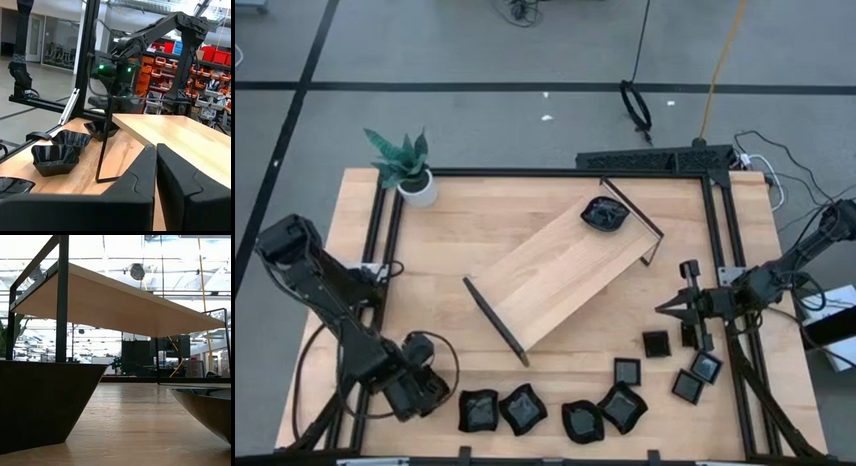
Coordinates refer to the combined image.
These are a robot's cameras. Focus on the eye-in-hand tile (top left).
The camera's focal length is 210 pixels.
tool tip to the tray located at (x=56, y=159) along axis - 0.291m.
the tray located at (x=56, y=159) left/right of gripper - Left.
